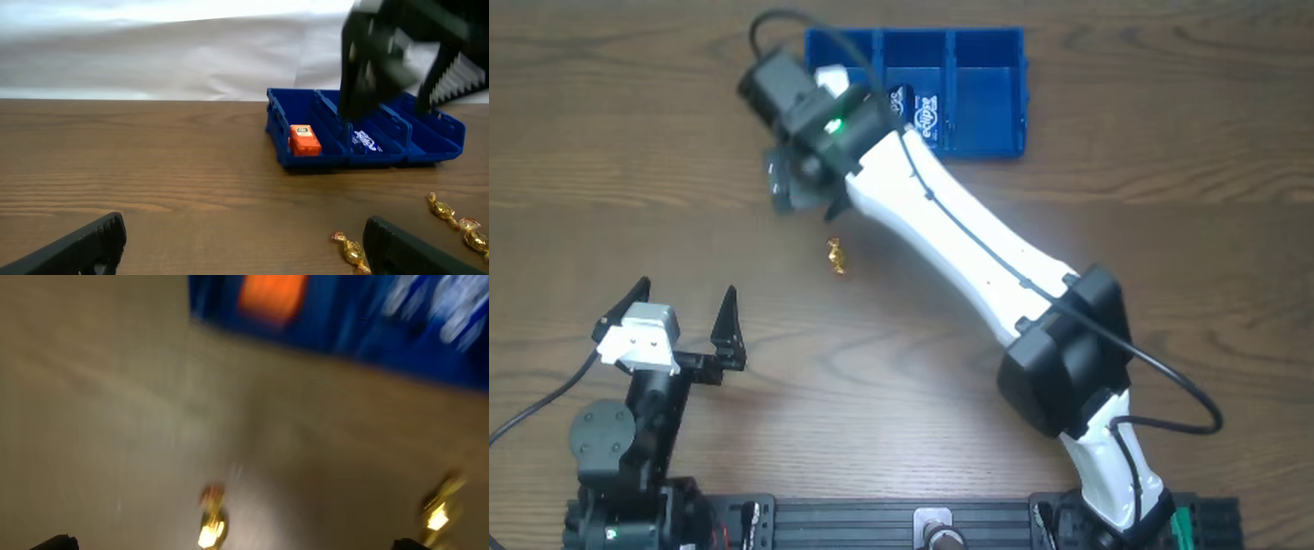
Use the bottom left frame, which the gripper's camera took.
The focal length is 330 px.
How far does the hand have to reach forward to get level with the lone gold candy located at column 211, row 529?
116 millimetres

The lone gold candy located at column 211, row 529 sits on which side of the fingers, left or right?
Left

